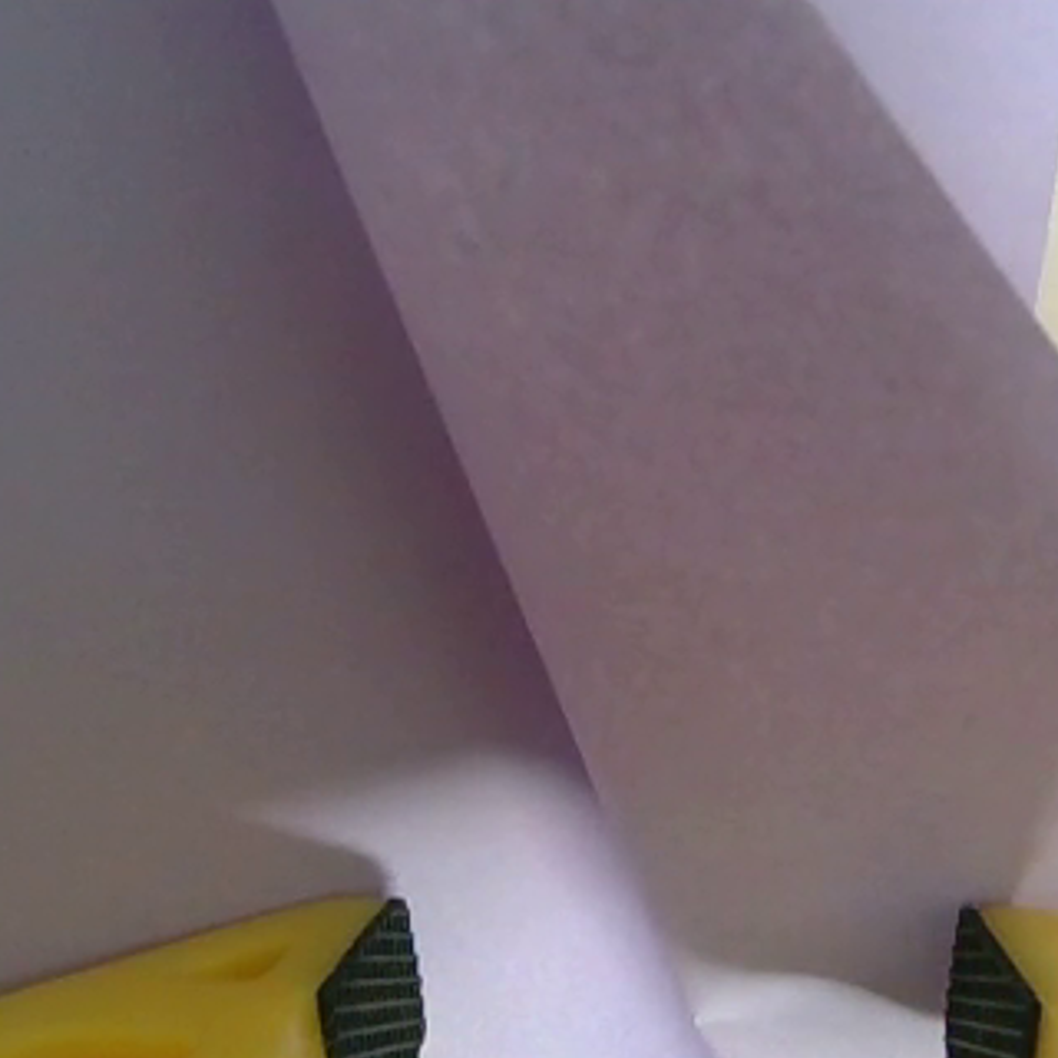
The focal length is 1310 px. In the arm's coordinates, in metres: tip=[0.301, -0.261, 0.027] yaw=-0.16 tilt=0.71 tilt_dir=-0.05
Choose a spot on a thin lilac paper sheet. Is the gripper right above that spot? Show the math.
Thin lilac paper sheet: at (894, 652)
Going straight down, the gripper lands at: (570, 875)
Gap right in the picture ≈ 0.018 m
Gap up in the picture ≈ 0.020 m
Picture right, in the arm's axes = (cos(yaw), sin(yaw)) = (cos(-0.16), sin(-0.16)) = (0.987, -0.159)
Picture up, in the arm's axes = (-sin(yaw), cos(yaw)) = (0.159, 0.987)
Move = gap right * picture right + gap up * picture up = 0.018 * (0.987, -0.159) + 0.020 * (0.159, 0.987) = (0.021, 0.017) m
Target = tip + move = (0.301, -0.261) + (0.021, 0.017) = (0.322, -0.244) m
Length of the move = sqrt(0.021^2 + 0.017^2) = 0.027 m
Lined up (within 0.02 m)? 0.027 >= 0.02, so no
